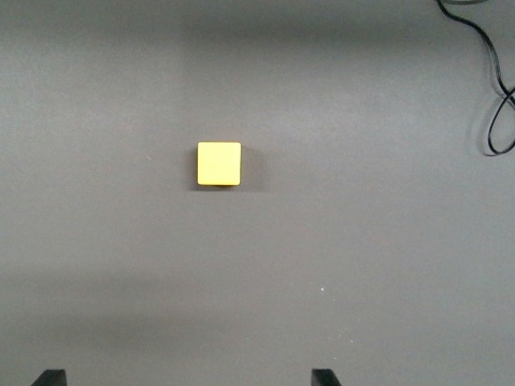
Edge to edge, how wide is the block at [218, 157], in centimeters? around 4.9 cm
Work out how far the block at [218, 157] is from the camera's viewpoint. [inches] around 19.1 in
